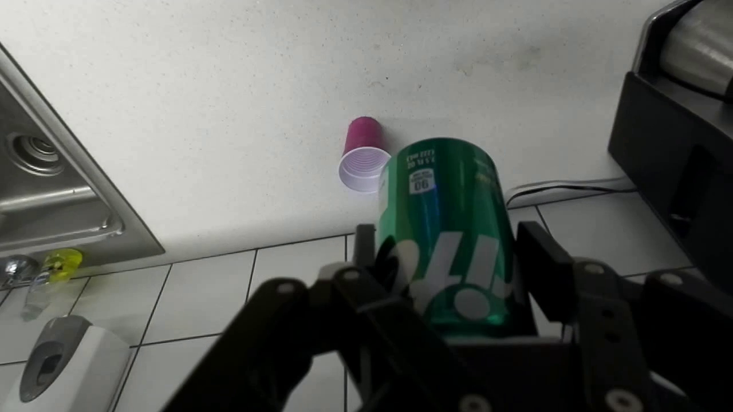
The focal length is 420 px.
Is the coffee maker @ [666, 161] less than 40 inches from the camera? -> yes
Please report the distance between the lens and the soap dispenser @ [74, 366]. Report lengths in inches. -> 25.8
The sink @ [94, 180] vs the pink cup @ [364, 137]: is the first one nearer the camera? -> no
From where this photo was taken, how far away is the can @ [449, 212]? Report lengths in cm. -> 15.1
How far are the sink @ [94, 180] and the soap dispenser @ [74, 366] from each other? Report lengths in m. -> 0.339
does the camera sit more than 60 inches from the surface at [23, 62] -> no
